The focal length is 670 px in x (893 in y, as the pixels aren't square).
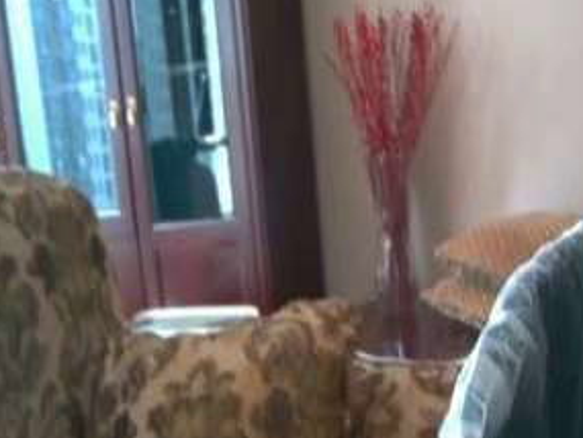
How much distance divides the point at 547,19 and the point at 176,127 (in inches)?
48.58

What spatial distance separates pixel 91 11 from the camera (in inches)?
93.85

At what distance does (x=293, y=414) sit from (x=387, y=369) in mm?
186

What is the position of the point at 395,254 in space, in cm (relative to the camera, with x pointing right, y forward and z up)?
(33.9, 213.2, -8.5)

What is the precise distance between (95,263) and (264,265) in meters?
1.004

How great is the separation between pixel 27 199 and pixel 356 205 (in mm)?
1454

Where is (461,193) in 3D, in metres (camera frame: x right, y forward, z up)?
(0.582, 2.232, 0.069)

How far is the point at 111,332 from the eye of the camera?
115.3cm

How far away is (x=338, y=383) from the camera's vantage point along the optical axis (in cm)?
90.8

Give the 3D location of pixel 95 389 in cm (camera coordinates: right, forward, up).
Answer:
(-28.7, 106.3, -19.3)

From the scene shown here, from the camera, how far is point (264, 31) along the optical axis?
7.238 feet

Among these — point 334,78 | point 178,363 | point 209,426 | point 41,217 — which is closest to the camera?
point 209,426

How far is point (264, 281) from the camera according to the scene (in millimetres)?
2145

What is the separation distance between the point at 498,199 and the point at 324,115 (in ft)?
2.213

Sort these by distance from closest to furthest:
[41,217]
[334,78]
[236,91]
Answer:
[41,217], [236,91], [334,78]

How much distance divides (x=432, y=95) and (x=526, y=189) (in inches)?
15.90

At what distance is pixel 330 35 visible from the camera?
7.937 feet

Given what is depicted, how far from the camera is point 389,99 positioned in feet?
7.014

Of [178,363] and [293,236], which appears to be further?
[293,236]

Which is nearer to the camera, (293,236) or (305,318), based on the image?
(305,318)

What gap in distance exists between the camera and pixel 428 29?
220.0 centimetres

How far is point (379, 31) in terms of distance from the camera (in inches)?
82.97
